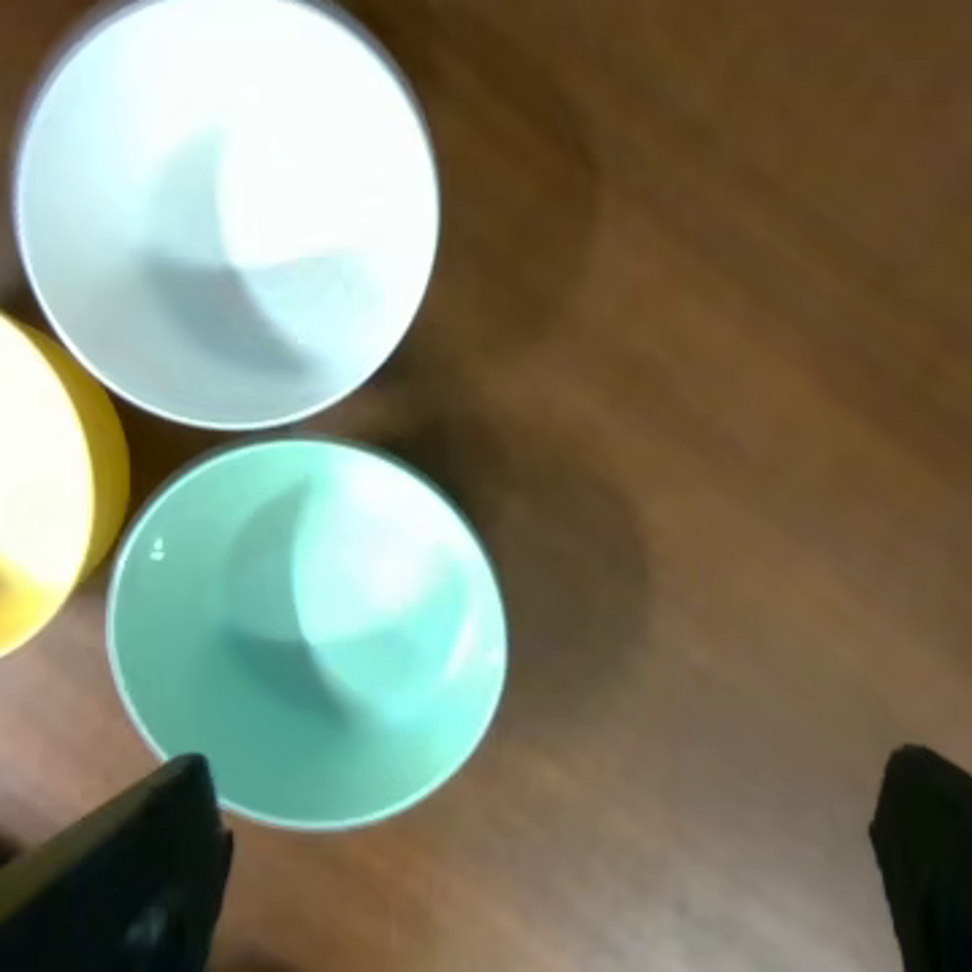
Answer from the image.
measured fingertip distance to the white bowl located at <228, 171>	0.259 metres
